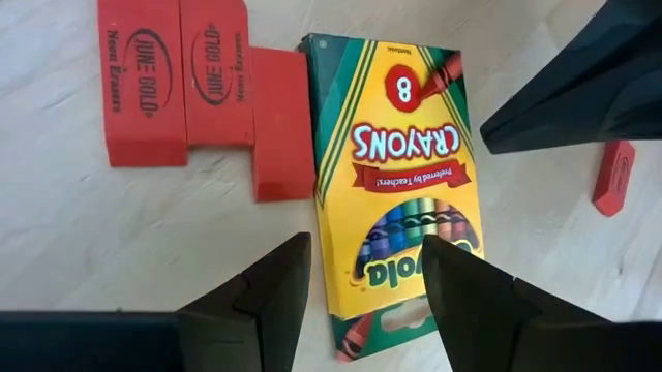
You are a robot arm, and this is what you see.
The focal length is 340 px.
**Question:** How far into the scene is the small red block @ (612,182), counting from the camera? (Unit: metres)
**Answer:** approximately 0.203 m

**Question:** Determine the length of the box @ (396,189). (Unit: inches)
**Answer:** approximately 4.3 in

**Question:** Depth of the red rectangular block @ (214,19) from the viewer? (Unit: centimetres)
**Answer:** approximately 10.1 cm

